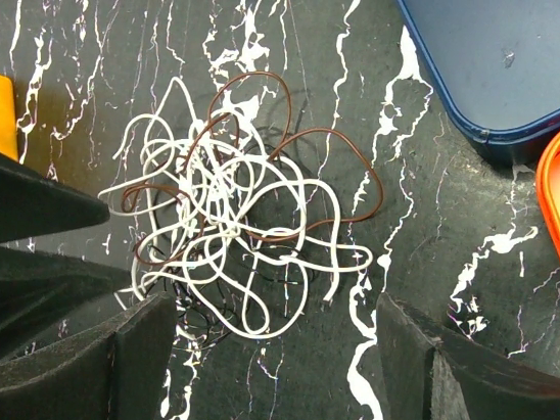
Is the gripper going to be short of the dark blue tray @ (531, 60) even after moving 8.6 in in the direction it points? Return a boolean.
False
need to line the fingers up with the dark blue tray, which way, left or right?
Right
